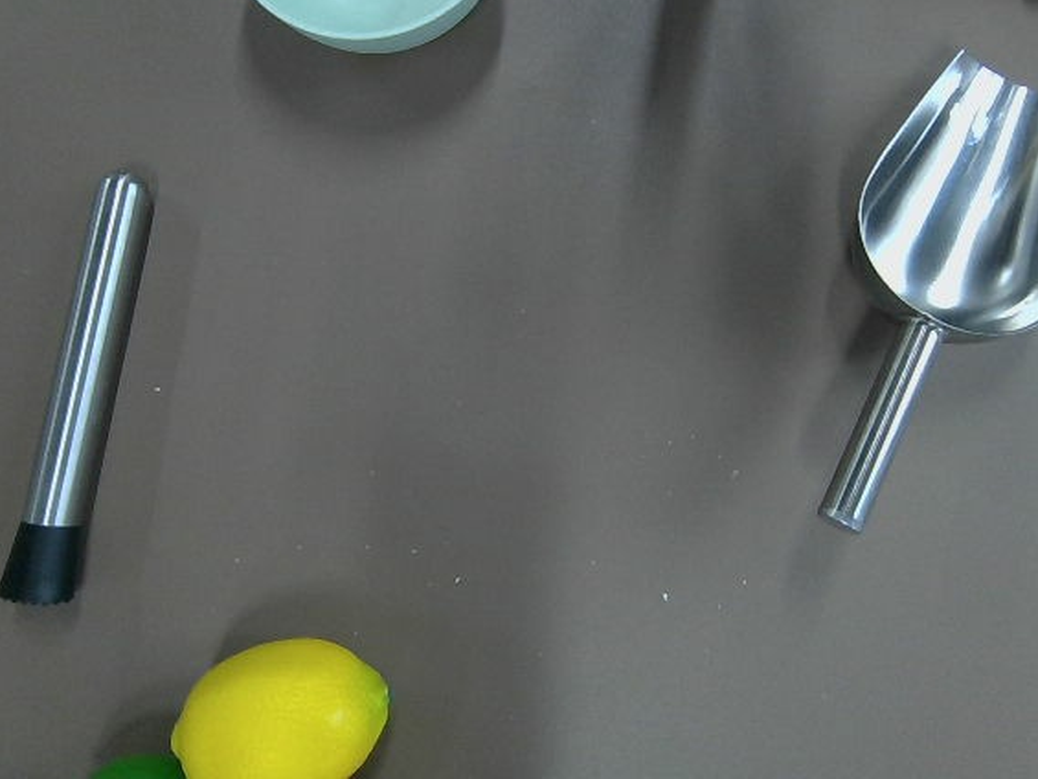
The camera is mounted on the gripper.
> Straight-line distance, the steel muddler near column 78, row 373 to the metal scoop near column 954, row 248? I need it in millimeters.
Close to 412 millimeters.
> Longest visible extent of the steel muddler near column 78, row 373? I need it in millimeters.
I'd guess 206 millimeters.
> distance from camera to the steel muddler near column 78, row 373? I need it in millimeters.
About 403 millimeters.
